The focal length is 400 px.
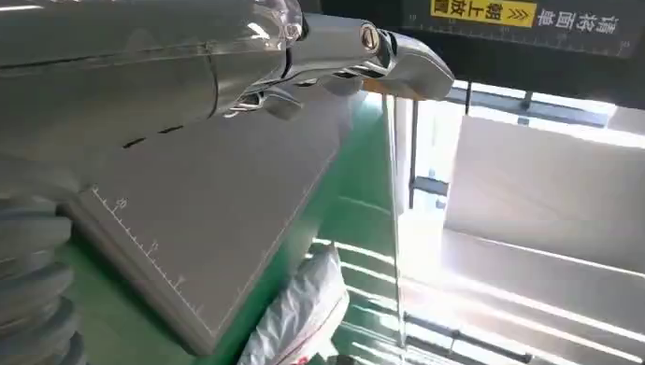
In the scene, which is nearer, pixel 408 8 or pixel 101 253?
pixel 101 253

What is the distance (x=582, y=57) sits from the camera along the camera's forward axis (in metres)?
0.330

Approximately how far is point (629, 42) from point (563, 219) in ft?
9.258

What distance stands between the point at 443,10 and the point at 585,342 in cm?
340.7

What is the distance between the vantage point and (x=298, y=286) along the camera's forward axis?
22.52 inches

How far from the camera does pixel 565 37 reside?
32.7 centimetres

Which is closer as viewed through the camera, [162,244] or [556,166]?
[162,244]

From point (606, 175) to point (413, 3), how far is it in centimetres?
260.1

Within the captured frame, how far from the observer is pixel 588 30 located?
0.315 m

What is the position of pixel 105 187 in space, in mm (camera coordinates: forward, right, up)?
(246, -128, -3)

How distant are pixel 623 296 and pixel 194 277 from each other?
337.7 centimetres

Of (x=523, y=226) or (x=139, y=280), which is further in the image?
(x=523, y=226)

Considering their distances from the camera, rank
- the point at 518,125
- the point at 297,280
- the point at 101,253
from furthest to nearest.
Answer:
the point at 518,125
the point at 297,280
the point at 101,253

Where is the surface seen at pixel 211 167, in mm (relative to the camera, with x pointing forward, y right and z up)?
(332, -89, 12)

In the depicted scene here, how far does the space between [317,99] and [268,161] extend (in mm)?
119

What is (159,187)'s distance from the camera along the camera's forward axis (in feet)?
0.935

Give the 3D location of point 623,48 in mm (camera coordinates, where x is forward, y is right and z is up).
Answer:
(311, 247, 111)

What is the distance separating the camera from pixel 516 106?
2605 mm

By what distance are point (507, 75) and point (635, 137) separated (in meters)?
2.446

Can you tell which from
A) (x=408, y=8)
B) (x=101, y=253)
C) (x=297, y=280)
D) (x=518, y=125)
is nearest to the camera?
(x=101, y=253)

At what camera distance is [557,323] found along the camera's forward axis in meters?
2.913

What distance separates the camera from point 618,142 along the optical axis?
220.5 cm

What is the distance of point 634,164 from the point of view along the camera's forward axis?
7.275 ft
